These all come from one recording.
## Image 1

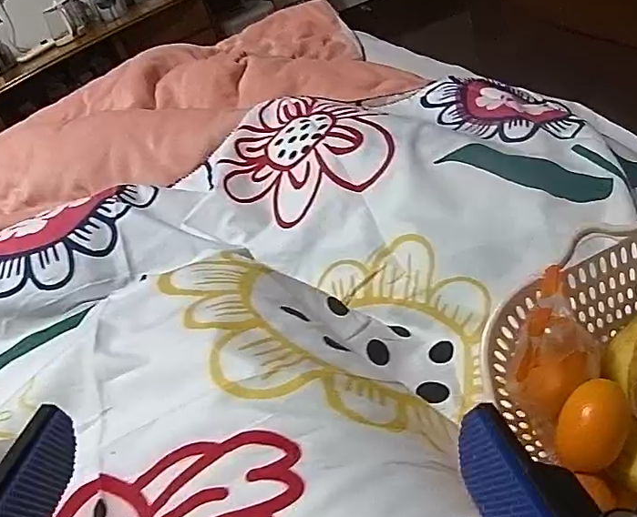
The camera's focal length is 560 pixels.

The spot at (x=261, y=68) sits 96.8 centimeters from the camera.
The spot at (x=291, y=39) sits 127.4 centimeters from the camera.
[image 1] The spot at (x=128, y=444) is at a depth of 25.6 centimeters.
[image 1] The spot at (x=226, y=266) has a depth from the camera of 38.0 centimeters.
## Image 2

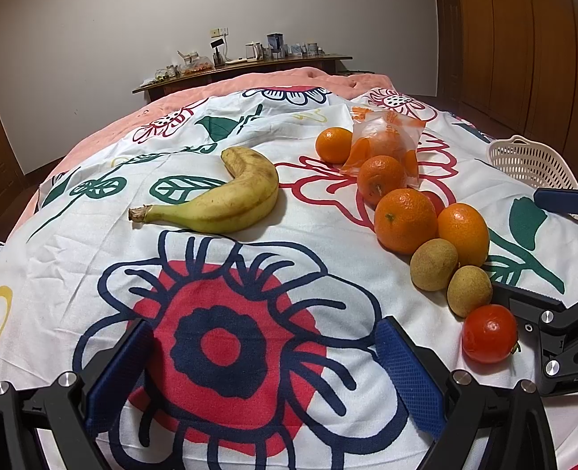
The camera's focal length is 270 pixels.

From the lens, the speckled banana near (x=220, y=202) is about 15.4 centimeters away.
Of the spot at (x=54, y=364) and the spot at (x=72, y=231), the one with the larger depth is the spot at (x=72, y=231).
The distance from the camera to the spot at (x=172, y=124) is 56.0 centimeters.
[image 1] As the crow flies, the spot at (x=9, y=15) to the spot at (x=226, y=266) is 266.1 centimeters.
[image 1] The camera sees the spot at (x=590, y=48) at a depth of 194.6 centimeters.
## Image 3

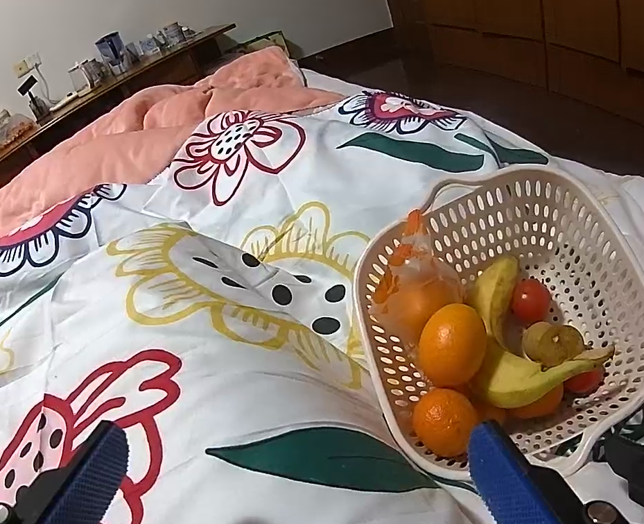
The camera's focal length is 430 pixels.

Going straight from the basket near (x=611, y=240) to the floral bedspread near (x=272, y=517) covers 23.0 centimeters.
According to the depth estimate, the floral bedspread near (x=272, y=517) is 12.2 centimeters from the camera.
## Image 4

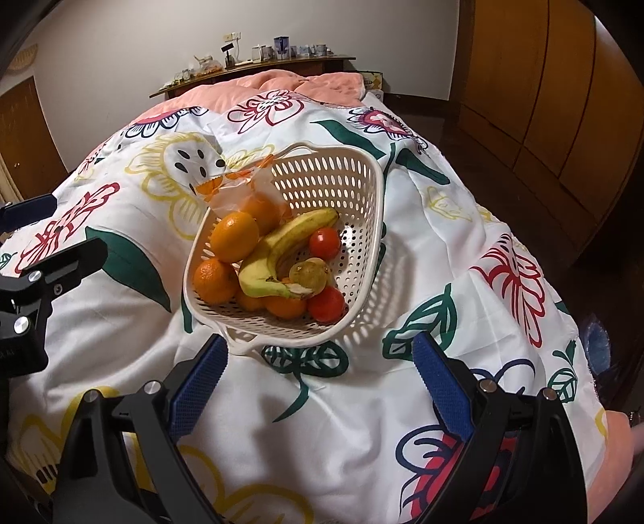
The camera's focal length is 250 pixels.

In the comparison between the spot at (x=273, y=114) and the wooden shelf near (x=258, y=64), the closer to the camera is the spot at (x=273, y=114).
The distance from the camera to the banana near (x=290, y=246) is 22.6 centimeters.
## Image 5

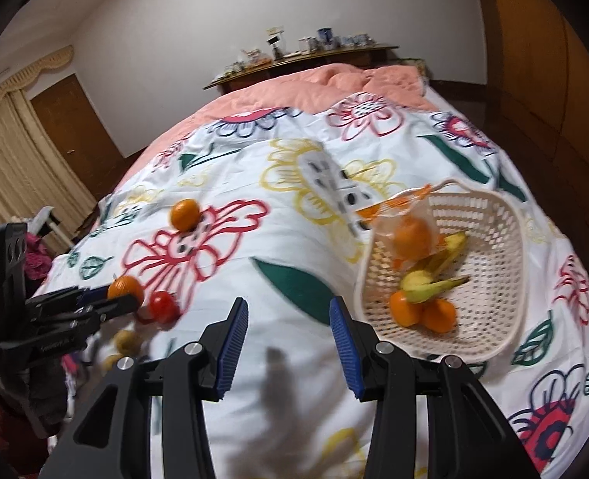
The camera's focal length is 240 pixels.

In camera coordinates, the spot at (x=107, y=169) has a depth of 285.6 centimeters.
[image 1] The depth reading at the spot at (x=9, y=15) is 226.7 centimeters.
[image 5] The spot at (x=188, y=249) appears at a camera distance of 25.7 centimeters.
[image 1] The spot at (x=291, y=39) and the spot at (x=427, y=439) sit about 119.0 centimeters from each other.
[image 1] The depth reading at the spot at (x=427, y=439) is 26.0 centimeters.
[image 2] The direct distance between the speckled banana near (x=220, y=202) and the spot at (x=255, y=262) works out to 4.5 centimeters.
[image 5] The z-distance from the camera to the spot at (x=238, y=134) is 46.6 centimeters.
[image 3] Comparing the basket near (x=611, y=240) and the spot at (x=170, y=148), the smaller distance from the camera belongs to the basket near (x=611, y=240).
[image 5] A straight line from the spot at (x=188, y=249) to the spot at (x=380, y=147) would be 35.7 centimeters long.
